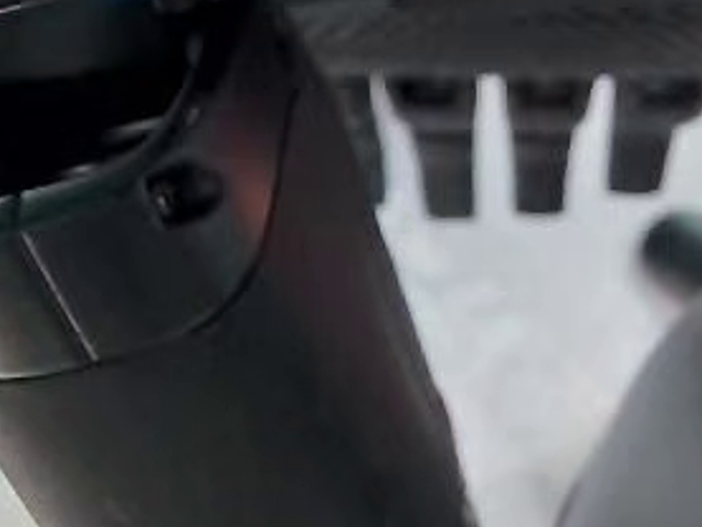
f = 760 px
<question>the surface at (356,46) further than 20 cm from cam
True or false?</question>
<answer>false</answer>
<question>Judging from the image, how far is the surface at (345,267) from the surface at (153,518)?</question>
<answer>2.6 cm</answer>
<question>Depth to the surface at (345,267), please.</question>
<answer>6.2 cm</answer>
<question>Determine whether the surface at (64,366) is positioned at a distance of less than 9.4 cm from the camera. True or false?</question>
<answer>true</answer>
